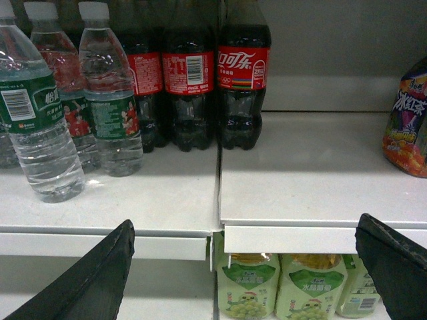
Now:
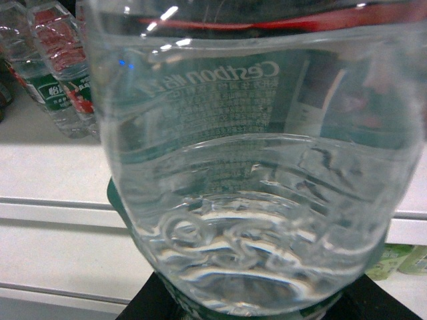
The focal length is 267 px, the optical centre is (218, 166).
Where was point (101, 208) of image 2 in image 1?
[14, 233]
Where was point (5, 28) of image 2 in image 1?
out of view
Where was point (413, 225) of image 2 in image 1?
[335, 235]
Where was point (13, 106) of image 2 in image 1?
out of view
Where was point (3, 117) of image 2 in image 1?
out of view
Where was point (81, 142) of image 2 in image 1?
[6, 172]
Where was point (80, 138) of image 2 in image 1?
[6, 168]
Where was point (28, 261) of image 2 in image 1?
out of view
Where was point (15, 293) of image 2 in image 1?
out of view
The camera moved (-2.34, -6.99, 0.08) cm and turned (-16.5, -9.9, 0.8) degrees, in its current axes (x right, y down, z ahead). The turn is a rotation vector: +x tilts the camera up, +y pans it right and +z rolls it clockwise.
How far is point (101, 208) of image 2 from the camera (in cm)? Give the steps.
In image 1: (14, 233)
Lens distortion: small
With the camera's turn undone = (14, 233) rotated by (16.5, 9.9, -0.8) degrees = (84, 154)
Shift in y = 154 - 208 = -54 px
Pixels from centre = 154 - 166 = -12 px
Depth = (focal length * move down - pixels from centre * move ahead) / shift = (267 * (-6.99) - (-12) * 0.08) / (-54) = (-1866.33 - (-0.96)) / (-54) = -1865.37 / (-54) = 34.5 cm
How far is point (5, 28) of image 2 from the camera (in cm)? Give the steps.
In image 1: out of view, so can't triangulate
Depth: about 32.6 cm
